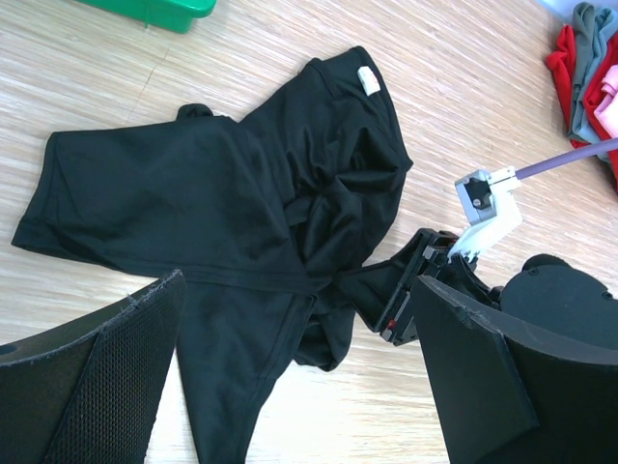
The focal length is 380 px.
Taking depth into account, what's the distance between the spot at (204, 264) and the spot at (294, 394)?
It comes to 6.1 inches.
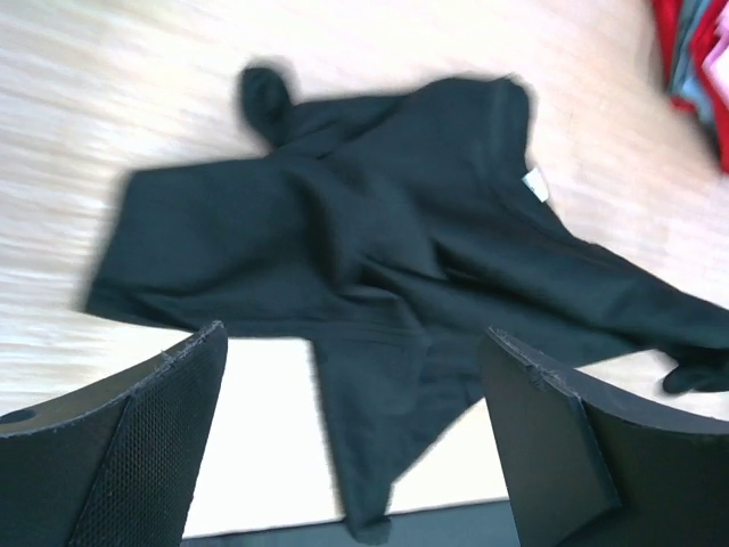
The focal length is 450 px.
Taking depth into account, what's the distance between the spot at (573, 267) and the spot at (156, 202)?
It comes to 13.4 inches.
